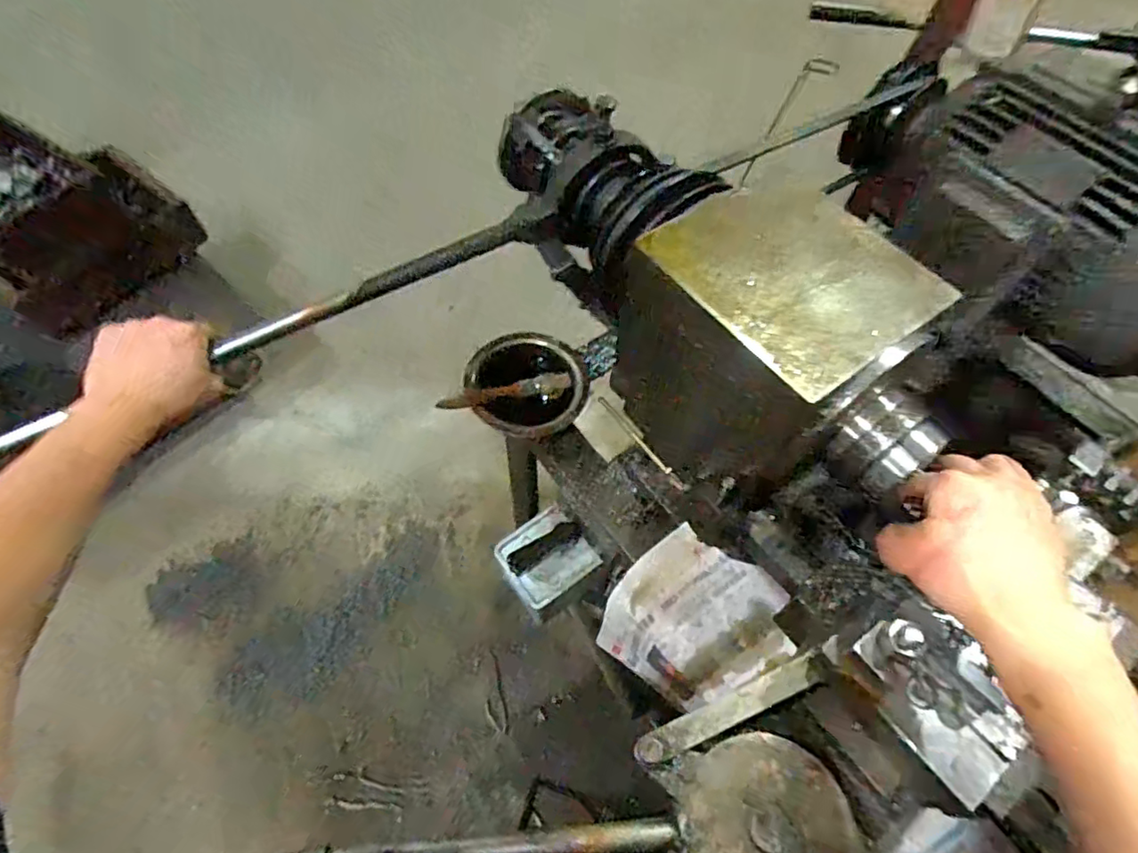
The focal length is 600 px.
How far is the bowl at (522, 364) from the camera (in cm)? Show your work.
Endpoints: (461, 385), (590, 385)
Actual span ~ 14.4 cm
Span in pixels = 590 - 461 = 129 px
Depth = focal length * actual span / span in pixels = 600 * 14.4 / 129 = 67.0 cm
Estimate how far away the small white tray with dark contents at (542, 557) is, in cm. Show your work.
Endpoints: (511, 589), (584, 536)
Actual span ~ 10.1 cm
Span in pixels = sqrt((584 - 511)**2 + (589 - 536)**2) = 90 px
Depth = focal length * actual span / span in pixels = 600 * 10.1 / 90 = 67.3 cm
